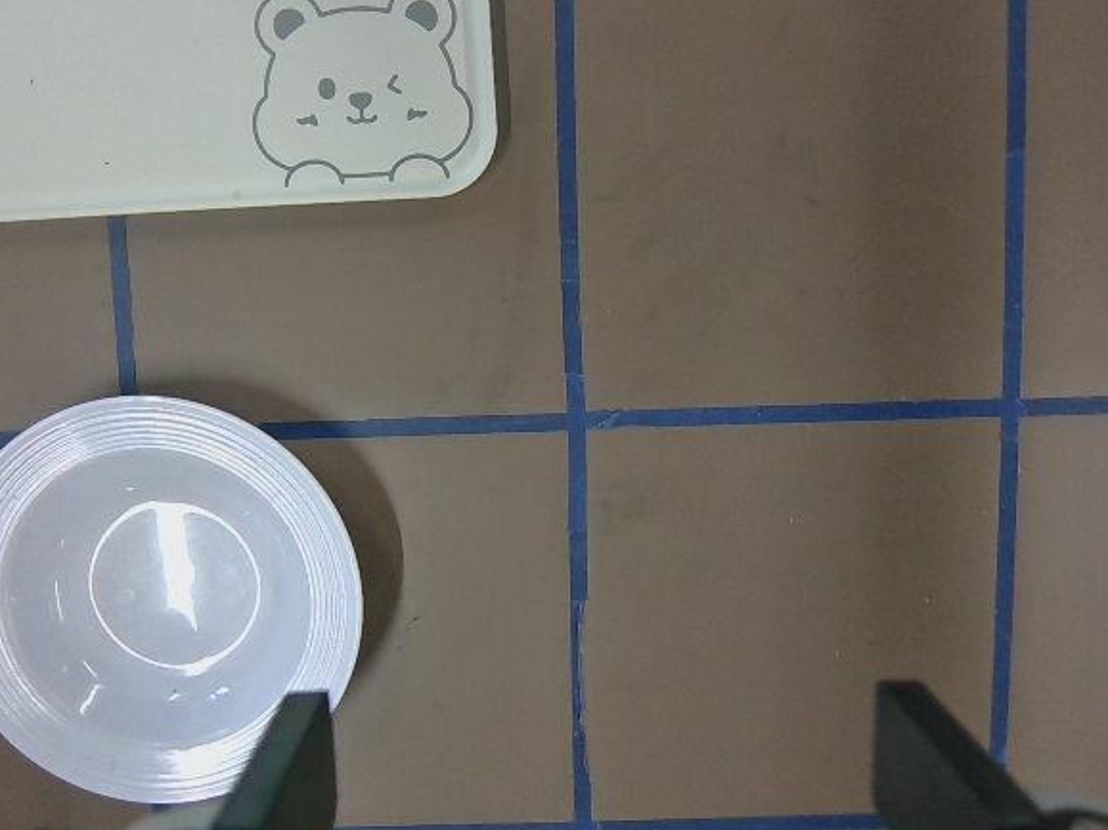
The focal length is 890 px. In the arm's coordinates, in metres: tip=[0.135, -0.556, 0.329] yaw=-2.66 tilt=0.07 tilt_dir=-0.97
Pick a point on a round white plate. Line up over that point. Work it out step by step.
Round white plate: pixel (152, 572)
Spot straight below the gripper: (561, 465)
Gap right in the picture ≈ -0.230 m
Gap up in the picture ≈ -0.055 m
Picture right, in the arm's axes = (cos(yaw), sin(yaw)) = (cos(-2.66), sin(-2.66)) = (-0.886, -0.463)
Picture up, in the arm's axes = (-sin(yaw), cos(yaw)) = (0.463, -0.886)
Move = gap right · picture right + gap up · picture up = -0.230 · (-0.886, -0.463) + (-0.055) · (0.463, -0.886) = (0.178, 0.155) m
Target = tip + move = (0.135, -0.556) + (0.178, 0.155) = (0.313, -0.401) m
Length of the move = √(0.178² + 0.155²) = 0.236 m
Lined up to begin with (within 0.02 m)? 0.236 ≥ 0.02, so no
